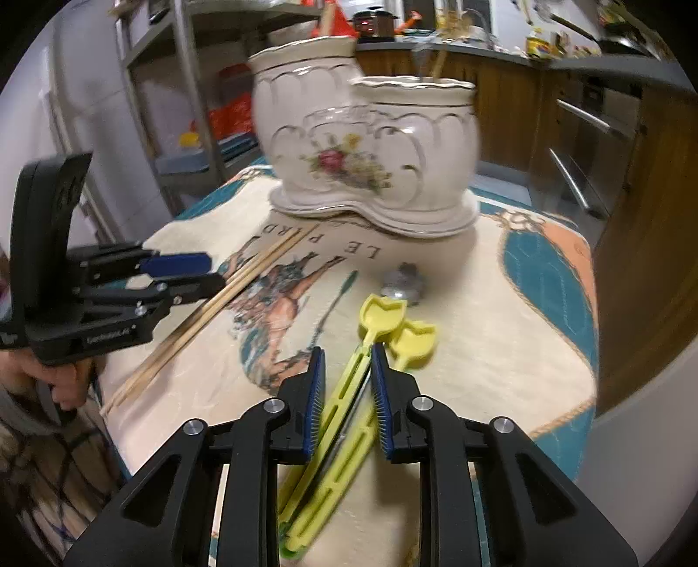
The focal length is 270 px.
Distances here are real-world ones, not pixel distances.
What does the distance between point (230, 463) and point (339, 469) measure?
0.057 meters

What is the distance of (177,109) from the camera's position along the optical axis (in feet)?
1.976

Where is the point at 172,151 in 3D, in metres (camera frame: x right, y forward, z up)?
(-0.527, 0.593, 0.408)

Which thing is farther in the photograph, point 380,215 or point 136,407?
point 380,215

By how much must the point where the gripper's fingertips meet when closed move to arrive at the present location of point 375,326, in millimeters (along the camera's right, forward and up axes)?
(12, 8, 17)

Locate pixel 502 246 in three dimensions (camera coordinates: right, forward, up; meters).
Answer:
(0.121, 0.187, 0.034)

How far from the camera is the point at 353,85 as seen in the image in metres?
0.135

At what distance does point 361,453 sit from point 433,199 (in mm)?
149

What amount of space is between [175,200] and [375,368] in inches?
36.33

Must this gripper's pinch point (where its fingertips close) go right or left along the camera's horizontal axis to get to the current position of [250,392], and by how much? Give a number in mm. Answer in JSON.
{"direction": "left", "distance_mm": 53}

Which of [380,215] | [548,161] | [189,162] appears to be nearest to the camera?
[380,215]

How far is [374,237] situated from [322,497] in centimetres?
17.7

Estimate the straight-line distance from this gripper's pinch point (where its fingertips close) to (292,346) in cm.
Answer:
3.7

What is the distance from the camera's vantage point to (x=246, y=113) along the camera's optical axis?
22.13 inches

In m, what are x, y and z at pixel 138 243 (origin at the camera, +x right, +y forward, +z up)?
(-0.175, 0.169, 0.038)

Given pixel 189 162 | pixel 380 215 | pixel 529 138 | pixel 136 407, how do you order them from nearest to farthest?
pixel 136 407 < pixel 380 215 < pixel 189 162 < pixel 529 138

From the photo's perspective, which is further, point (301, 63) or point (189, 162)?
point (189, 162)

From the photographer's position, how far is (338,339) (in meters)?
0.147

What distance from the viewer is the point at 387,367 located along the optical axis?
0.101 m

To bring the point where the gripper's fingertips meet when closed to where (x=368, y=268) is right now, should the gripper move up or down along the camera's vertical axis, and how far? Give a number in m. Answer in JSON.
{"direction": "up", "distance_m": 0.051}

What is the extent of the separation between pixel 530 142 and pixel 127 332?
66.89 inches

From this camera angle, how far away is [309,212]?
0.203 metres

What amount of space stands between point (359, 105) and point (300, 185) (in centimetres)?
8.0

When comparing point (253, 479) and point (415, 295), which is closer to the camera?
point (253, 479)

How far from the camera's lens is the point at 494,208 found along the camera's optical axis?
0.727 ft

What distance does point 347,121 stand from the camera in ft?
0.480

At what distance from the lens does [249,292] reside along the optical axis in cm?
17.7
